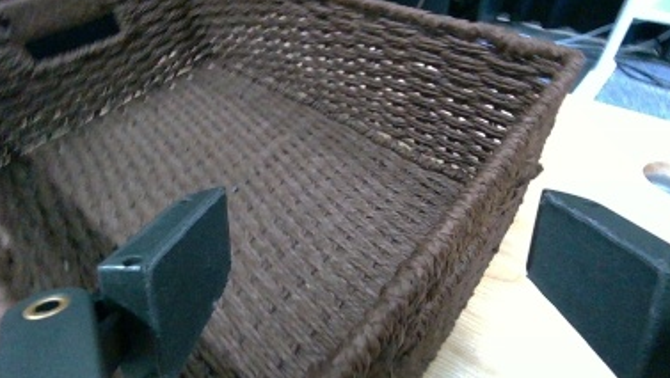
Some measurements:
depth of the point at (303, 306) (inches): 9.1
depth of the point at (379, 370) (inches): 4.3
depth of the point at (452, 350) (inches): 8.4
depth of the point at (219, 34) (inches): 16.3
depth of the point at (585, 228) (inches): 3.0
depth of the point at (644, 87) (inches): 58.4
